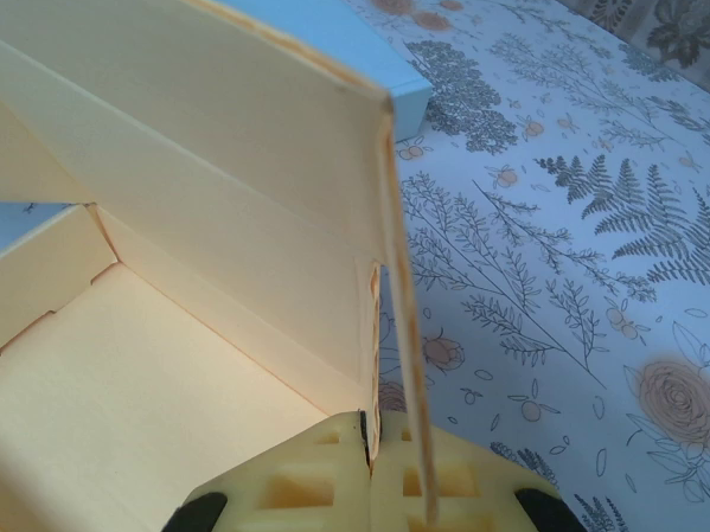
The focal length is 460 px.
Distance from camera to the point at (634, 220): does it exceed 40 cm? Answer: nope
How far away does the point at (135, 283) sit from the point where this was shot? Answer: That's 20.8 cm.
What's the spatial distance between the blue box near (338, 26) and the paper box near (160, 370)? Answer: Roughly 22.9 cm in a straight line.
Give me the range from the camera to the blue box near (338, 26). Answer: 28.9 cm or so.
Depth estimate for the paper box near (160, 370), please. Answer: Roughly 18.5 cm.
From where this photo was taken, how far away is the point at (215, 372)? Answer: Roughly 18.5 cm from the viewpoint.
